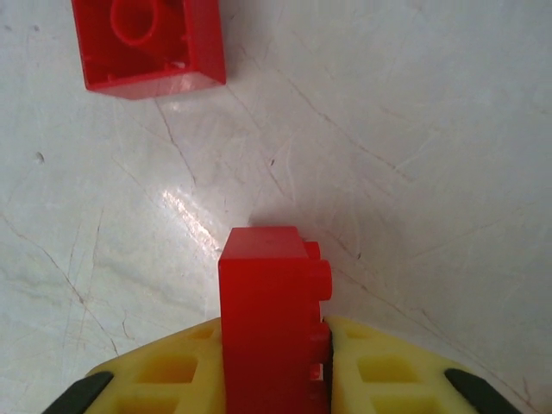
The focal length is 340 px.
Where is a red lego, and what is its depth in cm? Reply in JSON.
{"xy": [144, 47], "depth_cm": 8.4}
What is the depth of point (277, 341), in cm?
7.3
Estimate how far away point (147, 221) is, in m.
0.115
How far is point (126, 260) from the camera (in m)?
0.120
